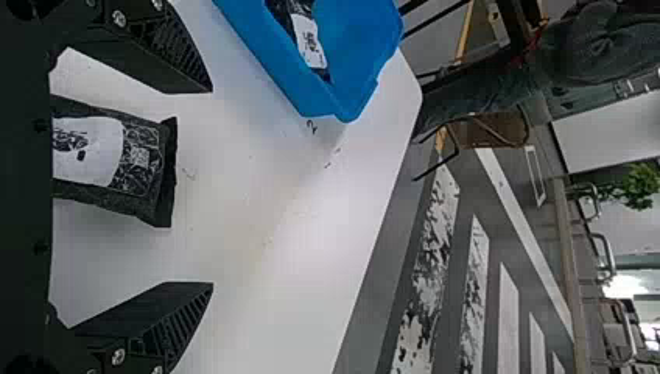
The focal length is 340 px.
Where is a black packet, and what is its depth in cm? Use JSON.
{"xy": [112, 147], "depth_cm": 23.2}
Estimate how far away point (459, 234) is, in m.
2.770
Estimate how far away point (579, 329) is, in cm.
541.6
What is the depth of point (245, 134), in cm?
37.3
